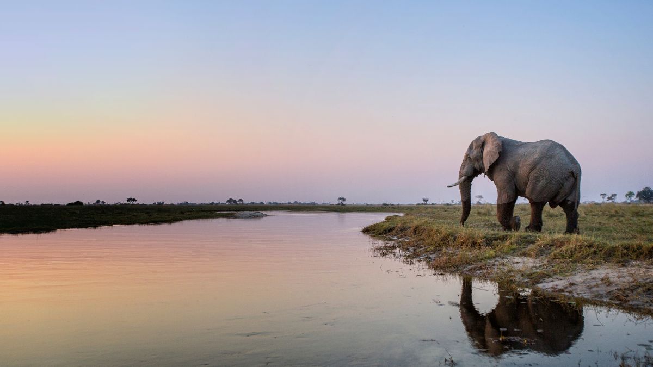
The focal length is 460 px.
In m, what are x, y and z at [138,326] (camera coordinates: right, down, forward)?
(-2.81, 2.14, 6.91)

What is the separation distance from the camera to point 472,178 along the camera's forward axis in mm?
19734

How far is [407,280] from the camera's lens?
11.1 metres

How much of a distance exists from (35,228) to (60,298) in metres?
25.5

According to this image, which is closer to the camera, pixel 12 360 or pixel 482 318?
pixel 12 360

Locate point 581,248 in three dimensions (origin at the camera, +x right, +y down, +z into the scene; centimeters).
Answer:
(586, 150, 1061)

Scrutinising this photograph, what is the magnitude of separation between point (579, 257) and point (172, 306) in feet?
28.5

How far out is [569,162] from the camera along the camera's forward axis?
15.5m

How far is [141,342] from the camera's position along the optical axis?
240 inches

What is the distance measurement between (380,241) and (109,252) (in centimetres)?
1171

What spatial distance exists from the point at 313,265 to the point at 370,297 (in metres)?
4.68

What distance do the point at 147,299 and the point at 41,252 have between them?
36.2 ft

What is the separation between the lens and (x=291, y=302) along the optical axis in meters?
8.62

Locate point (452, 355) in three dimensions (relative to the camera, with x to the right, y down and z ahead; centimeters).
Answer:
(154, 211, 565)

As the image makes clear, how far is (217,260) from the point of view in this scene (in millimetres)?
15000

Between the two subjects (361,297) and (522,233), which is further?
(522,233)

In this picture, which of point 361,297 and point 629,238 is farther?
point 629,238

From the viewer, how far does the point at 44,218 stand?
38.1 m

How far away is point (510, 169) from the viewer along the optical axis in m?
16.7

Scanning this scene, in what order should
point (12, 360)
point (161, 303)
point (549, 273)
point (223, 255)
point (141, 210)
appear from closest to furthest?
point (12, 360)
point (161, 303)
point (549, 273)
point (223, 255)
point (141, 210)

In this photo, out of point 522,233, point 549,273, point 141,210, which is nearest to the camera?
point 549,273

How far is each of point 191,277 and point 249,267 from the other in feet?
6.85

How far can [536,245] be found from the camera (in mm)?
11781
